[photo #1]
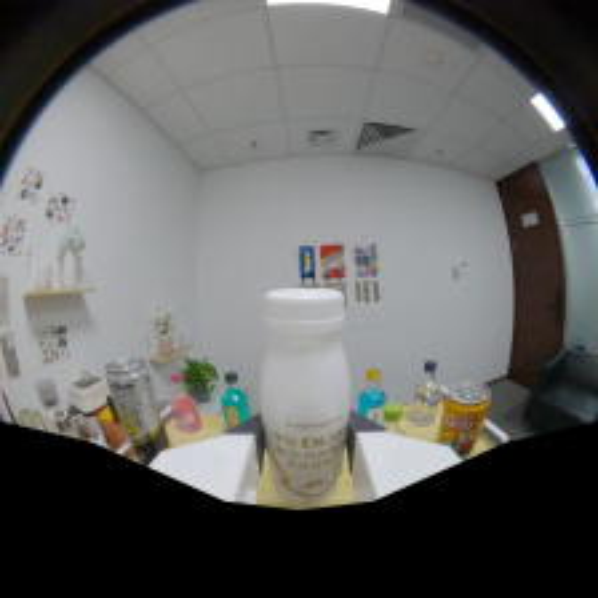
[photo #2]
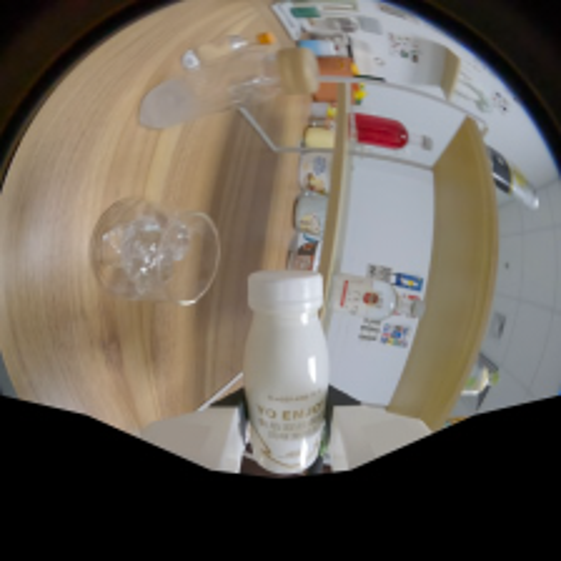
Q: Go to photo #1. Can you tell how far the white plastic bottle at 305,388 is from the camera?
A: 0.09 meters
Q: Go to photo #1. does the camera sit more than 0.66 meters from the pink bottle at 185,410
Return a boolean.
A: false
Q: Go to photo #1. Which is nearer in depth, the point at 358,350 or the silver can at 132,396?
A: the silver can at 132,396
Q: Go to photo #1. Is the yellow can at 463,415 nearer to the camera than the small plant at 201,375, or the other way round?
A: the yellow can
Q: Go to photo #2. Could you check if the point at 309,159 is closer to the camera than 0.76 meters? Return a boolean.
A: true
